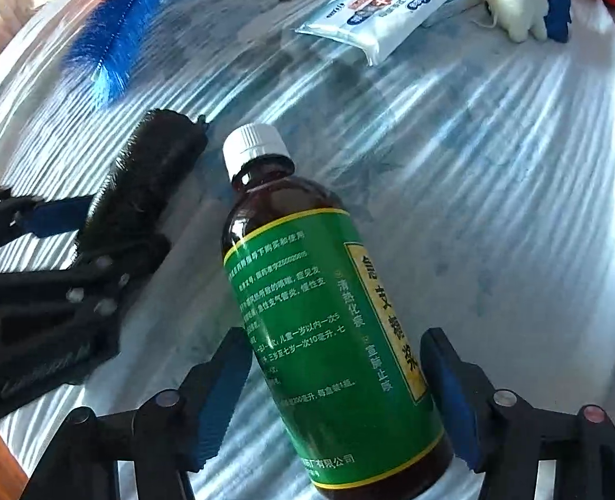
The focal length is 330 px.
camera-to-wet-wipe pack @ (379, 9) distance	16.2 cm
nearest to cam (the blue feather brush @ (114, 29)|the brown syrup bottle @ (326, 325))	the brown syrup bottle
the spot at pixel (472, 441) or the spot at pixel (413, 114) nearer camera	the spot at pixel (472, 441)
